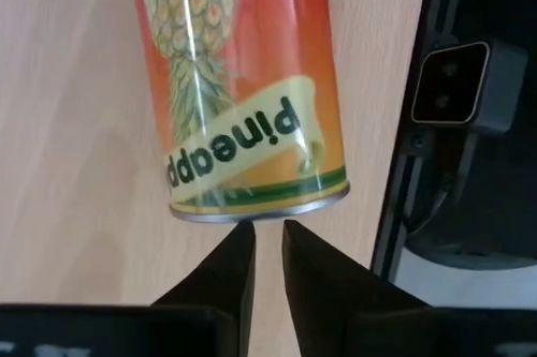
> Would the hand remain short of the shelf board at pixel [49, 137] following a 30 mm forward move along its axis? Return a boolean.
true
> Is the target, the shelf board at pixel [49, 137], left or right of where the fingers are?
left
